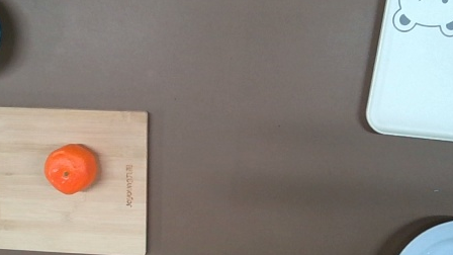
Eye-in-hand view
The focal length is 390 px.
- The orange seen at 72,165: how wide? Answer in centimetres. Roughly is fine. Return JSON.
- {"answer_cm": 8}
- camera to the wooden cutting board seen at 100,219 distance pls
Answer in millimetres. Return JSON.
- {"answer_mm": 637}
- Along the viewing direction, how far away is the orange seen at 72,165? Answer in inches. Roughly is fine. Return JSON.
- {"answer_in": 22}
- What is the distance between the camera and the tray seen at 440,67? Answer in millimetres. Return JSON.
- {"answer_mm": 585}
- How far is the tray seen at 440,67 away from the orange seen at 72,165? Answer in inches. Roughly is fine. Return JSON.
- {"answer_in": 22}
